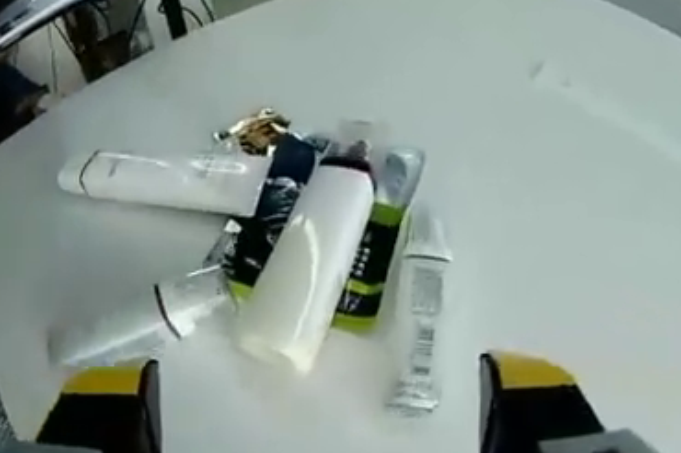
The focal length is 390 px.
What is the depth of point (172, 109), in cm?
38.0
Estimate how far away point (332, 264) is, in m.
0.196
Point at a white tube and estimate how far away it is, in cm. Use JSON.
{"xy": [207, 181], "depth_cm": 27.5}
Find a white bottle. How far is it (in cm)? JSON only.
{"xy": [286, 317], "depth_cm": 17.4}
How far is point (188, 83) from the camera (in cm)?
41.8
